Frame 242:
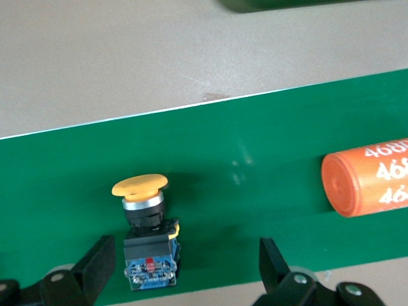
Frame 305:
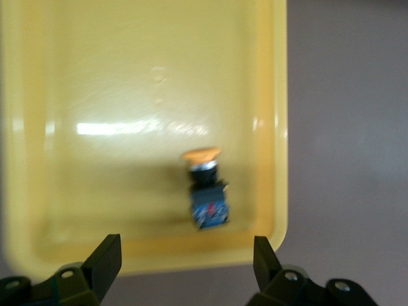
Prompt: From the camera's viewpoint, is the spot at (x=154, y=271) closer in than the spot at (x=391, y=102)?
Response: Yes

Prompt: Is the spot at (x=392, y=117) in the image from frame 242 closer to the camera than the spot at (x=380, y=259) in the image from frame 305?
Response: Yes

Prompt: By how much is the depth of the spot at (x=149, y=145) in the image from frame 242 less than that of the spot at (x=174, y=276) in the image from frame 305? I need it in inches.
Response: 3.3 inches

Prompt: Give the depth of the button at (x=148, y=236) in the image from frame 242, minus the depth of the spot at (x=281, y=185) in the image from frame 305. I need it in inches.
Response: -4.0 inches

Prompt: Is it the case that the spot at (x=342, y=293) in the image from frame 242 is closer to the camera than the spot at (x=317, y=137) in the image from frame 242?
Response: Yes

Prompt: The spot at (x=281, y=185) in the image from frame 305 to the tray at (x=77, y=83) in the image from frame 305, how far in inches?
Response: 9.3 inches

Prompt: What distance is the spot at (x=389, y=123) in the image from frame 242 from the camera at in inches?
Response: 7.3 inches

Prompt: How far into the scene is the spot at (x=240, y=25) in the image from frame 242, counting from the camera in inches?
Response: 9.7 inches

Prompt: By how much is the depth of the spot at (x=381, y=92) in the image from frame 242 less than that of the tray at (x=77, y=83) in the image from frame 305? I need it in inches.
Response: 2.5 inches

